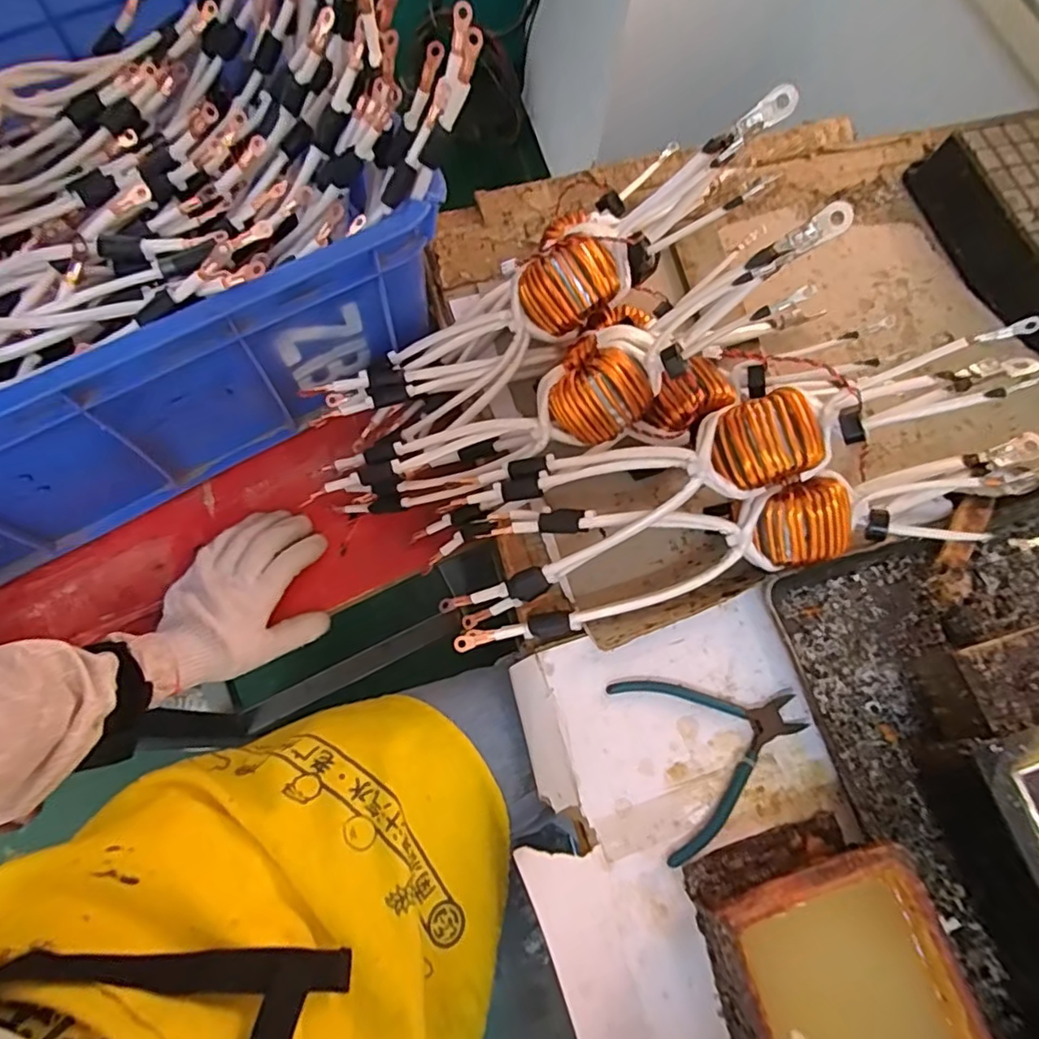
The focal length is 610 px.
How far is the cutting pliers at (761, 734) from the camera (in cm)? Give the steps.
Edges: (607, 694), (794, 694)
Real size across the view ≈ 13.9 cm
Size in the image = 794 - 607 = 187 px
Distance from the camera = focal length · real size / size in the image = 610 · 13.9 / 187 = 45.3 cm
